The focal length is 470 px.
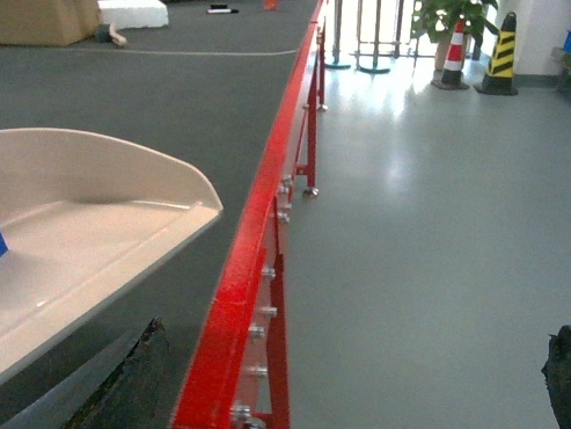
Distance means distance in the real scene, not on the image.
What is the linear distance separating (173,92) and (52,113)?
25.4 centimetres

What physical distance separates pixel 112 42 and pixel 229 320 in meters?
1.432

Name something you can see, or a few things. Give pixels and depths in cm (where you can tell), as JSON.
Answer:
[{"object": "red edge rail", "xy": [253, 260], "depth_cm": 45.1}, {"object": "grey floor", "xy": [455, 234]}]

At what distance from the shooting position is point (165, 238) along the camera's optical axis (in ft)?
1.006

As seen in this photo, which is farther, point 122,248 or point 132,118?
point 132,118

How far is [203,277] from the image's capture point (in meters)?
0.479

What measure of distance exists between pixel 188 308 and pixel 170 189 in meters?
0.136

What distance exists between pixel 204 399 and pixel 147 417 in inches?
8.33

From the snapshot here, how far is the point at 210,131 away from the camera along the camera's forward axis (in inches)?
33.75

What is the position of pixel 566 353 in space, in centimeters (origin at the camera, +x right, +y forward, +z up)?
(5.7, 8.9, -2.8)

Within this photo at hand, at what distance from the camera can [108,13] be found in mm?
1673

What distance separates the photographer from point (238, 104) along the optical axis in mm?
993

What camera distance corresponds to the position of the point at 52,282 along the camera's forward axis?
28.8cm

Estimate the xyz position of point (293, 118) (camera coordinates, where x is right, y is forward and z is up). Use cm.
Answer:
(1.5, 82.2, 16.7)

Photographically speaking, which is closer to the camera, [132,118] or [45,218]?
[45,218]

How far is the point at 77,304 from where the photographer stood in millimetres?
255

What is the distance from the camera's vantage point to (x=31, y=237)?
32.4cm
